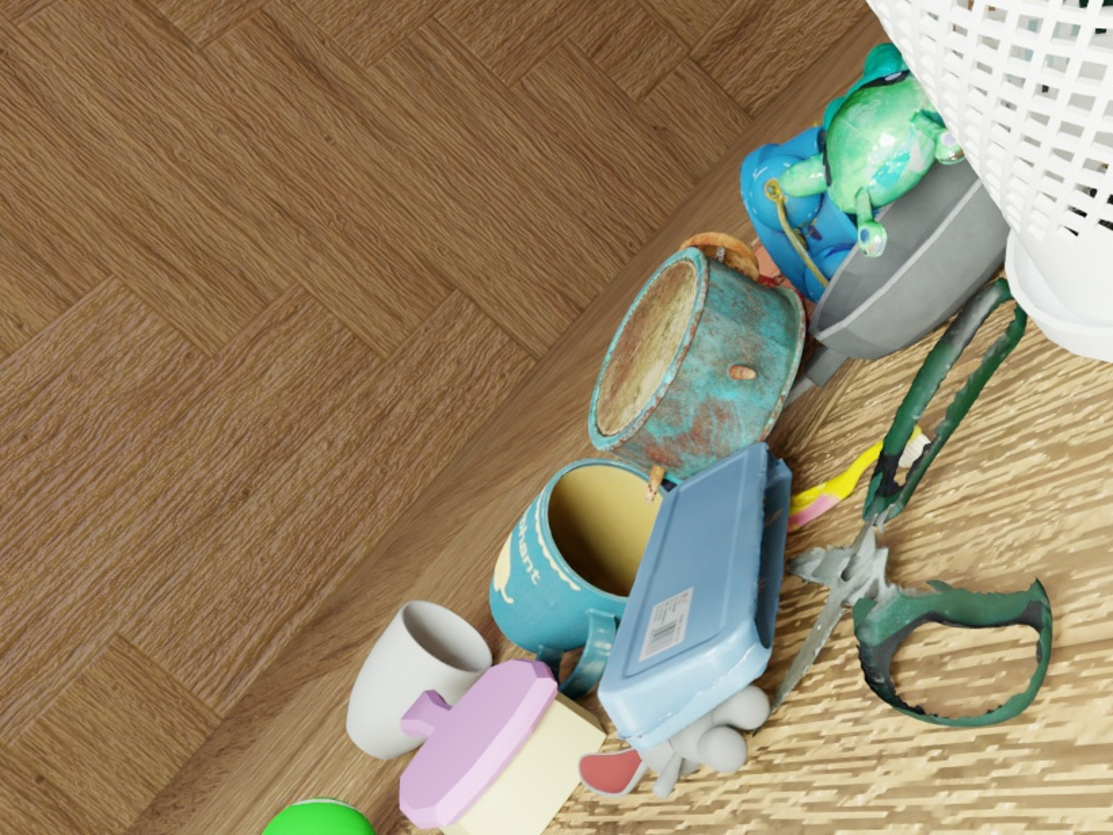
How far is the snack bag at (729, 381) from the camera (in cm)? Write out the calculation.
Opposite edges: (792, 292), (631, 463)
Real size ≈ 15.0 cm
Size in pixels = √((792 - 631)² + (463 - 292)²) = 235 px
Focal length ≈ 1240 px
Distance from the camera = focal length × real size / size in pixels = 1240 × 15.0 / 235 = 79.1 cm
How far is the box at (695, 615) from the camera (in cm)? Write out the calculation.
Opposite edges: (757, 443), (654, 747)
Real size ≈ 12.9 cm
Size in pixels = √((757 - 654)² + (747 - 443)²) = 321 px
Distance from the camera = focal length × real size / size in pixels = 1240 × 12.9 / 321 = 49.8 cm
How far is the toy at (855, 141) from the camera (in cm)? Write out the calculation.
Opposite edges: (926, 94), (796, 248)
Real size ≈ 11.3 cm
Size in pixels = √((926 - 796)² + (248 - 94)²) = 202 px
Distance from the camera = focal length × real size / size in pixels = 1240 × 11.3 / 202 = 69.4 cm
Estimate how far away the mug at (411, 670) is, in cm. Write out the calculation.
Opposite edges: (464, 619), (352, 742)
Real size ≈ 11.4 cm
Size in pixels = √((464 - 352)² + (742 - 619)²) = 166 px
Distance from the camera = focal length × real size / size in pixels = 1240 × 11.4 / 166 = 85.2 cm
